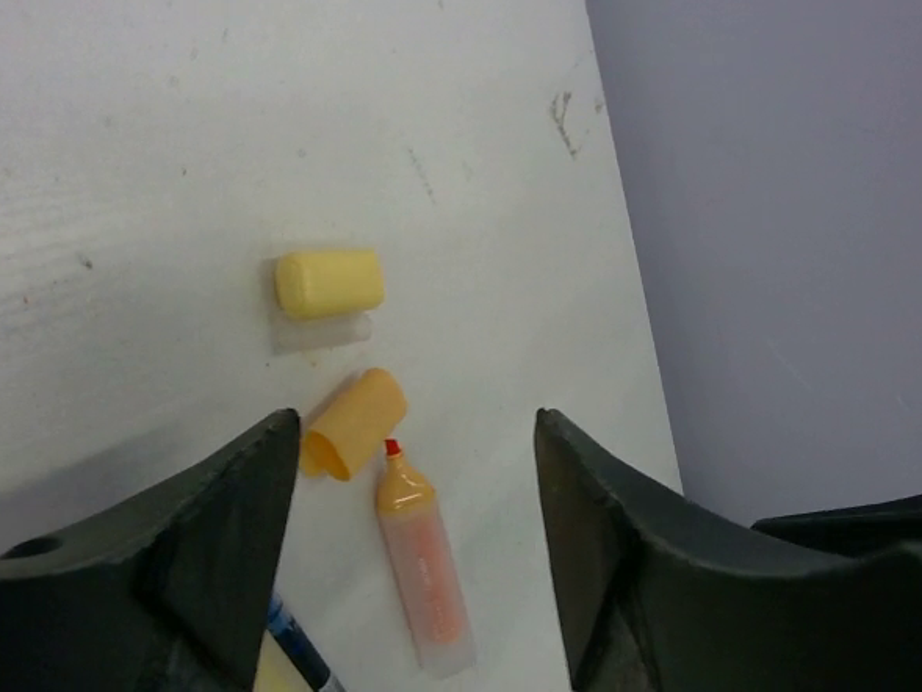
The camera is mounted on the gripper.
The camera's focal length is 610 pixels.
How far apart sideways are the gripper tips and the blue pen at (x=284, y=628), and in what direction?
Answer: 0.048 metres to the left, approximately.
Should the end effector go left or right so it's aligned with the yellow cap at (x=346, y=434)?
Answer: Left, no doubt.
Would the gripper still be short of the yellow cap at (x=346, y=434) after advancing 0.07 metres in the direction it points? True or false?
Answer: False
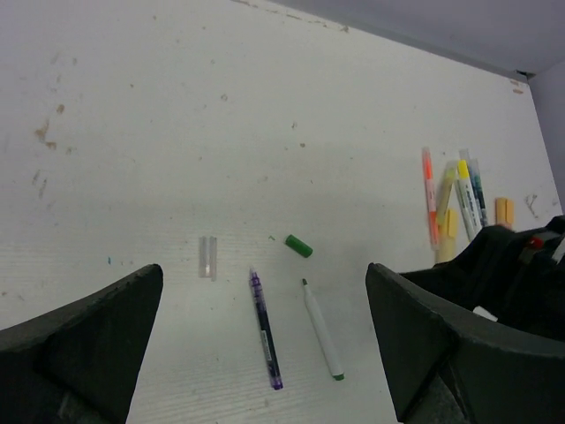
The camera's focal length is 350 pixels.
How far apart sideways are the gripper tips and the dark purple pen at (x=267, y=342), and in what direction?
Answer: 0.011 metres to the left, approximately.
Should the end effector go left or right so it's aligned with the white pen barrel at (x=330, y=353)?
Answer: Right, no doubt.
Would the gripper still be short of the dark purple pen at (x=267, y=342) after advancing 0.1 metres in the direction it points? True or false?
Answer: False
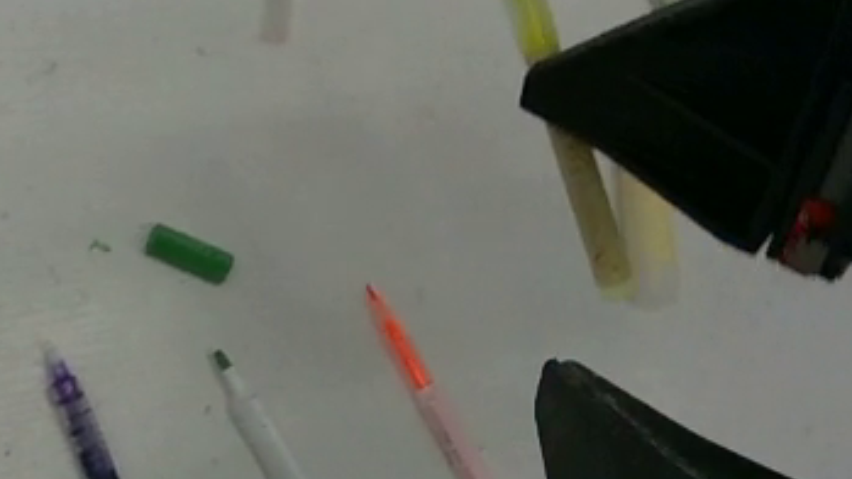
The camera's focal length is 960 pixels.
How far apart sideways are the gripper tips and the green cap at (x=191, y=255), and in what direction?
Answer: 0.038 metres to the left, approximately.
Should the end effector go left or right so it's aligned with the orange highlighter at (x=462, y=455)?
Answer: Right, no doubt.
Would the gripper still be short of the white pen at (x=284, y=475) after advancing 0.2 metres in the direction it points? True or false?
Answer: False
